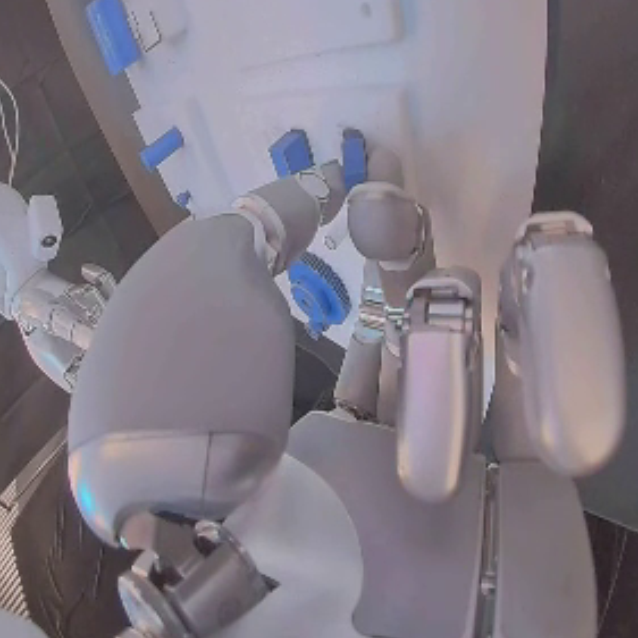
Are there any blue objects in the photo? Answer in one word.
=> Yes
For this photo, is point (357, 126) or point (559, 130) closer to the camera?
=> point (559, 130)
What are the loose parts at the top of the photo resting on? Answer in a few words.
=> A white surface
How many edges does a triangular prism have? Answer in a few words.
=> Nine edges
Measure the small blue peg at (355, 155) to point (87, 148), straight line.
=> 115.7 centimeters
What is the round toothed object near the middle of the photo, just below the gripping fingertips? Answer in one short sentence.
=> It is a blue gear.
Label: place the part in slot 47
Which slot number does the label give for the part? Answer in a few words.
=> Slot 47
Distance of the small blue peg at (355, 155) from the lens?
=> 11.7 centimeters
